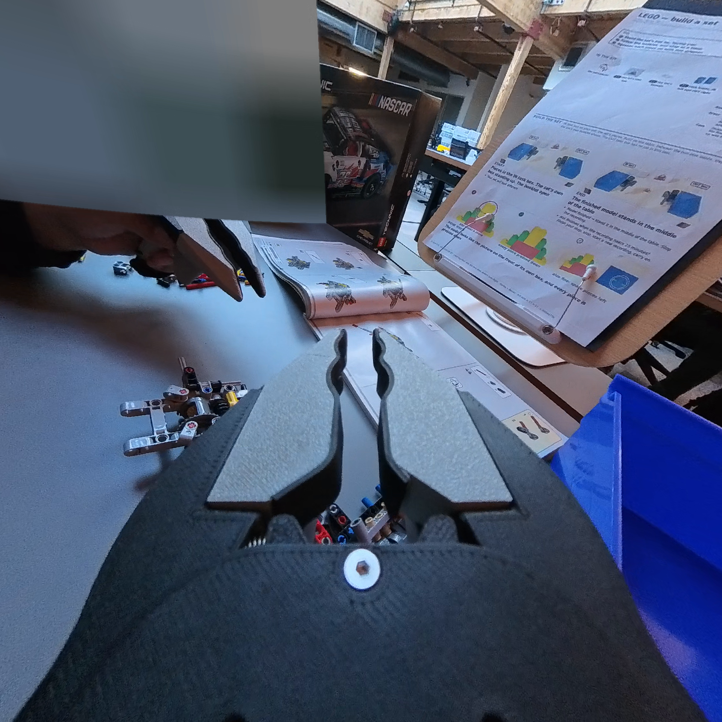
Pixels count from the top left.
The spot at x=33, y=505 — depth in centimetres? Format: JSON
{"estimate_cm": 16.9}
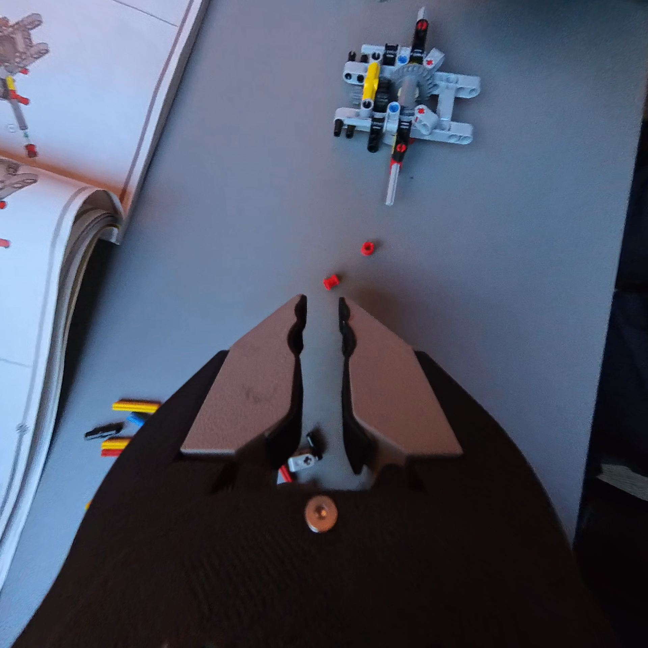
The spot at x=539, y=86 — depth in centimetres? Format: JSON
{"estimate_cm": 20.5}
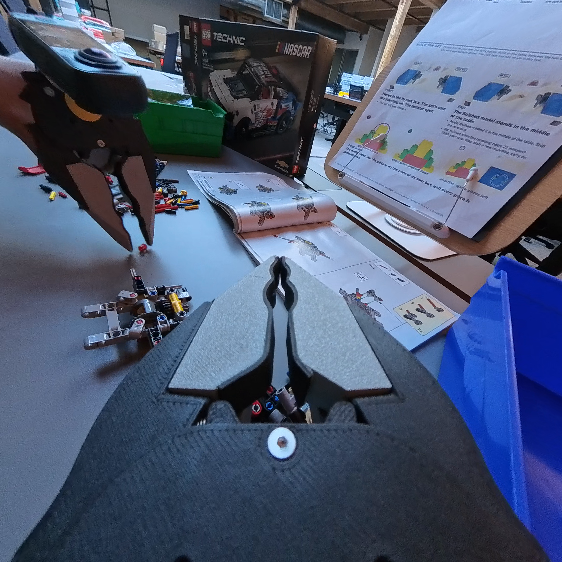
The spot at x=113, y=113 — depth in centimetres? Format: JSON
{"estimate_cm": 16.1}
